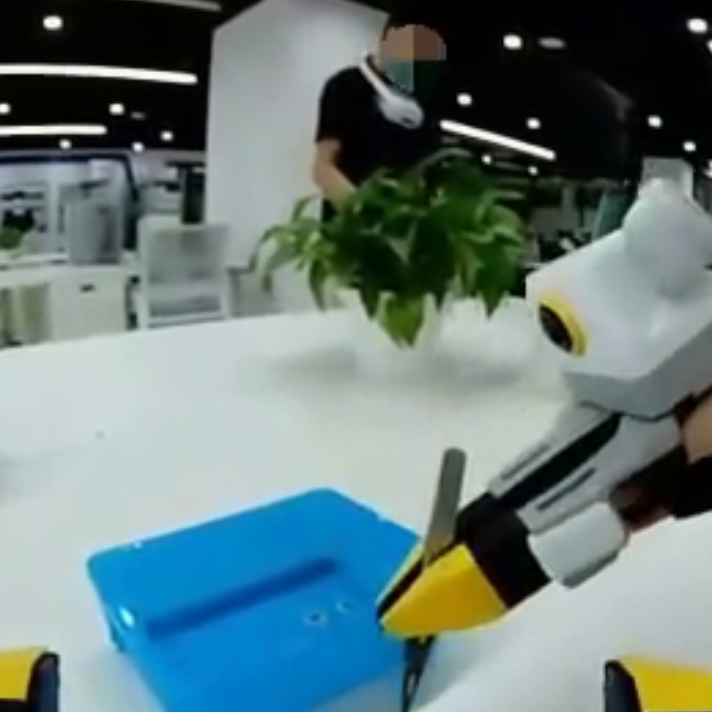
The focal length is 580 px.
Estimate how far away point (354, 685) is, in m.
0.265
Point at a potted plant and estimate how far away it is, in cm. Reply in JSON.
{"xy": [425, 236], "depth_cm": 73.5}
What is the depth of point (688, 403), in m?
0.183
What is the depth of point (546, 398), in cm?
77.0
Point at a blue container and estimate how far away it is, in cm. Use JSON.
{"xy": [242, 620], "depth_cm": 31.2}
